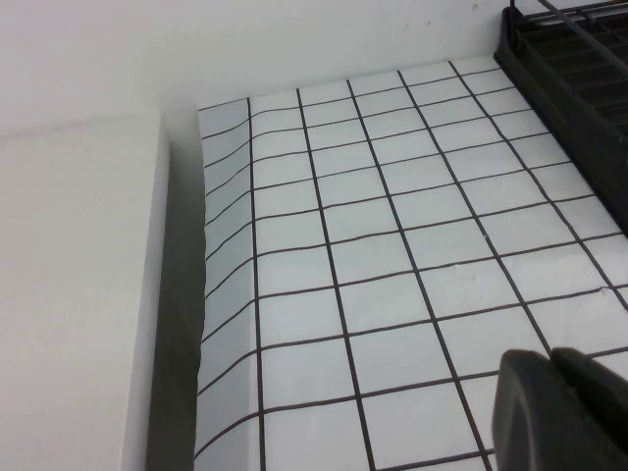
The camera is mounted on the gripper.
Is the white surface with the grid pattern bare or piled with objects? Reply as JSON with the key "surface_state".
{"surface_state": "bare"}

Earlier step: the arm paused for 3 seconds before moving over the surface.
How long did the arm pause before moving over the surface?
3 seconds

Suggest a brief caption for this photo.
Gripper above a grid-patterned surface

Camera-to-pixel column 419, row 431 range in mm? Tell me briefly.
That's 274 millimetres.

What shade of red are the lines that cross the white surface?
The lines on the white surface are black, not red.

